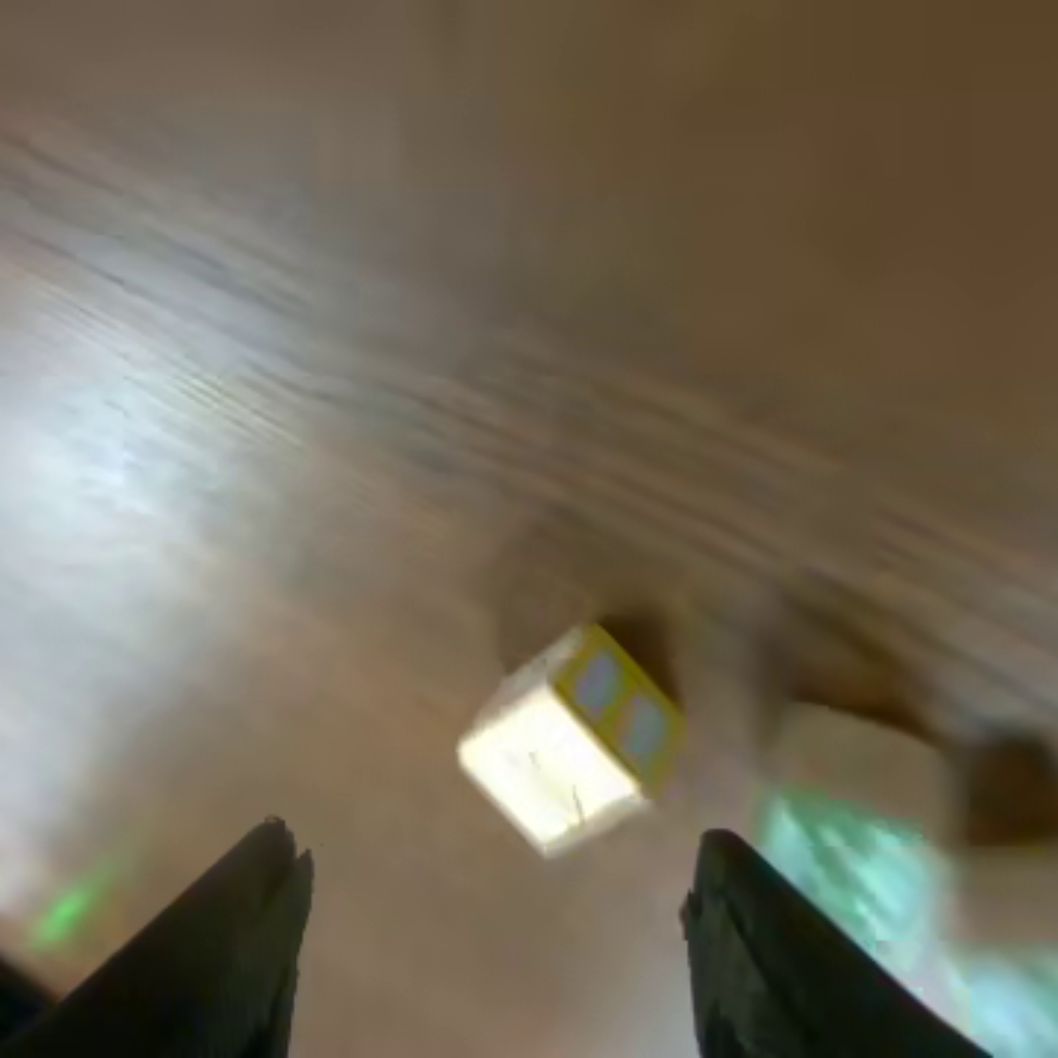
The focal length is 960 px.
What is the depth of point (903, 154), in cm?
15.1
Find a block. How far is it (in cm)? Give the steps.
Location: (568, 747)
Edges: (504, 810), (648, 676)
Span in pixels = √((648 - 504)² + (810 - 676)²) = 197 px
Real span ≈ 4.2 cm
Distance = focal length · real span / span in pixels = 960 · 4.2 / 197 = 20.5 cm
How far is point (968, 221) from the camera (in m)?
0.151
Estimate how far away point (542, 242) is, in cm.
18.0
